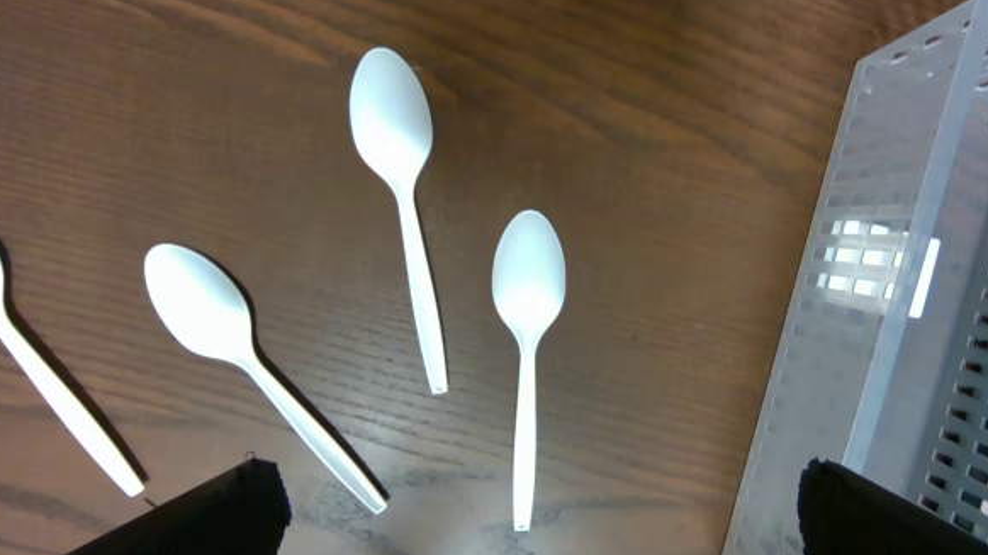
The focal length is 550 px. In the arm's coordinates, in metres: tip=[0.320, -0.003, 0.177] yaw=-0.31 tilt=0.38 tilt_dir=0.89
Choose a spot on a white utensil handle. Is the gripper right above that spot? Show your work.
White utensil handle: at (65, 404)
Where the gripper would land: (479, 323)
Offset right in the picture ≈ -0.197 m
Offset up in the picture ≈ -0.038 m
Picture right, in the arm's axes = (cos(yaw), sin(yaw)) = (cos(-0.31), sin(-0.31)) = (0.952, -0.305)
Picture up, in the arm's axes = (-sin(yaw), cos(yaw)) = (0.305, 0.952)
Move = offset right × picture right + offset up × picture up = -0.197 × (0.952, -0.305) + (-0.038) × (0.305, 0.952) = (-0.199, 0.024) m
Target = tip + move = (0.320, -0.003) + (-0.199, 0.024) = (0.121, 0.021) m
Distance to move = √((-0.199)² + 0.024²) = 0.200 m
Lined up (within 0.02 m)? 0.200 ≥ 0.02, so no
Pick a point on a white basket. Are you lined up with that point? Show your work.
White basket: at (922, 377)
Where the gripper would land: (479, 323)
Offset right in the picture ≈ 0.255 m
Offset up in the picture ≈ -0.032 m
Picture right, in the arm's axes = (cos(yaw), sin(yaw)) = (cos(-0.31), sin(-0.31)) = (0.952, -0.305)
Picture up, in the arm's axes = (-sin(yaw), cos(yaw)) = (0.305, 0.952)
Move = offset right × picture right + offset up × picture up = 0.255 × (0.952, -0.305) + (-0.032) × (0.305, 0.952) = (0.233, -0.108) m
Target = tip + move = (0.320, -0.003) + (0.233, -0.108) = (0.553, -0.111) m
Distance to move = √(0.233² + (-0.108)²) = 0.257 m
Lined up (within 0.02 m)? 0.257 ≥ 0.02, so no
